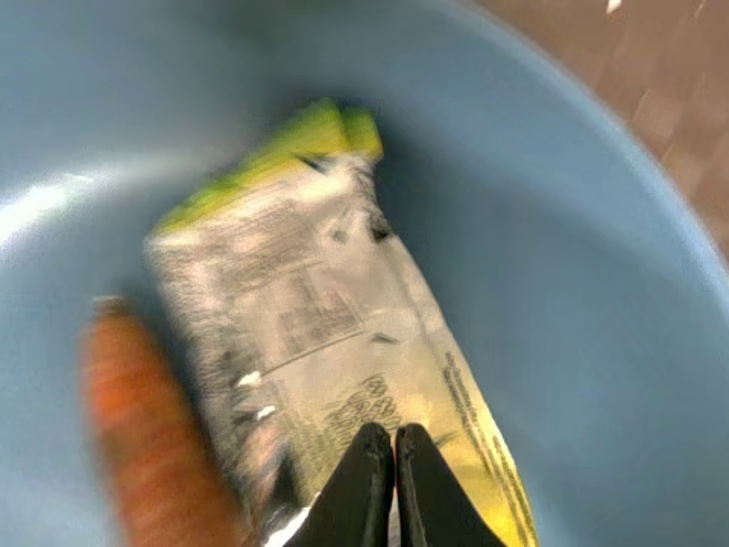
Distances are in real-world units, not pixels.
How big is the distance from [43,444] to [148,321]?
0.036 meters

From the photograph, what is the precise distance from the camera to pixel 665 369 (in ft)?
0.354

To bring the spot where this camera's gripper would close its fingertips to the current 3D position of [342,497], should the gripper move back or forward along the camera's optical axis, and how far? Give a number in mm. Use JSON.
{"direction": "back", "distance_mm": 29}

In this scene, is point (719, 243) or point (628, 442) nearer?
point (628, 442)

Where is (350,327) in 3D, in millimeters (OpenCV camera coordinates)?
(-3, 11, 100)

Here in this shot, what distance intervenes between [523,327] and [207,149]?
83mm

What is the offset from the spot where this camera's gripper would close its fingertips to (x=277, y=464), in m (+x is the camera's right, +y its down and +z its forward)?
(-0.021, 0.005, 0.006)

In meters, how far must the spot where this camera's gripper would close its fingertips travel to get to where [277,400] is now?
0.024

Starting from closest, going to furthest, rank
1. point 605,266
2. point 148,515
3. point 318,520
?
point 318,520
point 148,515
point 605,266

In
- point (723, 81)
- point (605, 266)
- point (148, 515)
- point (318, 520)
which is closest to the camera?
point (318, 520)

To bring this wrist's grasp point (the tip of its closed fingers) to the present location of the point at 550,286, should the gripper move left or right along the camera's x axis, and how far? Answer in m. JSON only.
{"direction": "right", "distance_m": 0.039}

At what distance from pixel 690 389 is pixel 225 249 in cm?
10.8

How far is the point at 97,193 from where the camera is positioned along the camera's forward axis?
11.4cm

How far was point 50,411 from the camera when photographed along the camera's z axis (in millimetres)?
115

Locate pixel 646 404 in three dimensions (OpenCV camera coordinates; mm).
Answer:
(63, 29, 107)

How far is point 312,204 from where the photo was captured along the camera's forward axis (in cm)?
10.2

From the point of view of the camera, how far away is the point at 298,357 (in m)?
0.101

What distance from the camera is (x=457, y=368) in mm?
97

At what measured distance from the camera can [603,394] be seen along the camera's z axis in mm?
108

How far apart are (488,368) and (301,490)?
0.049m

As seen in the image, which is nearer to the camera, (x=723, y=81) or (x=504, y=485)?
(x=504, y=485)

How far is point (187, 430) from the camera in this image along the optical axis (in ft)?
0.331

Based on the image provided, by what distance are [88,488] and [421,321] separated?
0.279 ft

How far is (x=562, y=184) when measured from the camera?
4.43 inches

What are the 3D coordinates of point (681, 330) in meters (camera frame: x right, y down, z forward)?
(0.073, 0.013, 0.110)

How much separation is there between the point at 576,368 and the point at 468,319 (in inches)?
1.05

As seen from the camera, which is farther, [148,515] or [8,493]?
[8,493]
